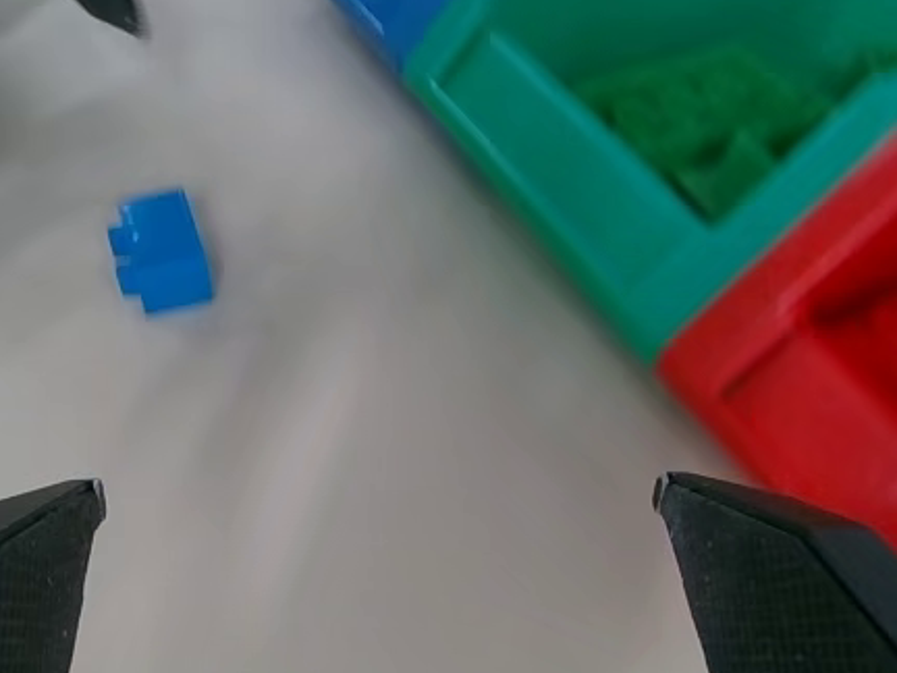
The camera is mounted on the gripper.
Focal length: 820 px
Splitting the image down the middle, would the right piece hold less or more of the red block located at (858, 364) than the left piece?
more
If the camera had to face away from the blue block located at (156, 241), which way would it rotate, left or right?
right
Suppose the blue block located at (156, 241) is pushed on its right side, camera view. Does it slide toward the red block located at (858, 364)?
no
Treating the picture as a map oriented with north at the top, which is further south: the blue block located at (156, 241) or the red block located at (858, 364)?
the red block
